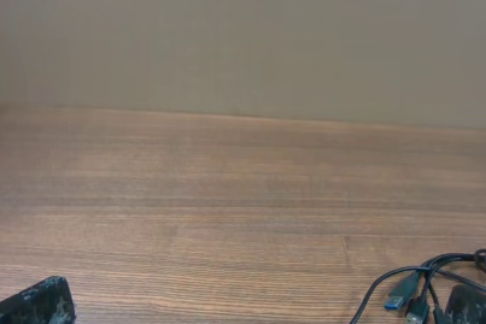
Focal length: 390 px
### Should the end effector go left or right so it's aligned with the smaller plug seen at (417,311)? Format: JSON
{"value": "right"}

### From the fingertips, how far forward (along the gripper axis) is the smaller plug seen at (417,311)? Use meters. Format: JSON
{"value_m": 0.149}

